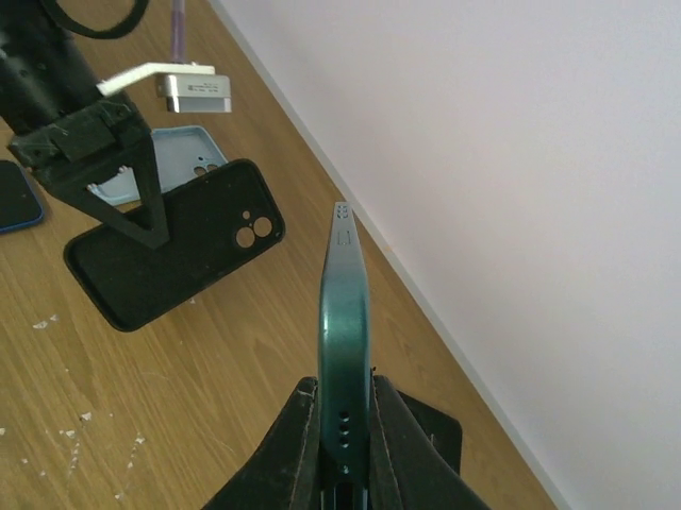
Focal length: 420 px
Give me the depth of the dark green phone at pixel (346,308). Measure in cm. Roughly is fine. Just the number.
7
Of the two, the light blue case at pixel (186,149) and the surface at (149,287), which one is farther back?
light blue case at pixel (186,149)
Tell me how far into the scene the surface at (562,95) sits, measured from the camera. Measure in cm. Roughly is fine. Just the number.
39
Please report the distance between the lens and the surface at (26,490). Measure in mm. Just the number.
288
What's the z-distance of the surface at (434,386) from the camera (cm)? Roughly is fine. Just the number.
51
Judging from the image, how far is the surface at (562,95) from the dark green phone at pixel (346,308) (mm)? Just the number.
408
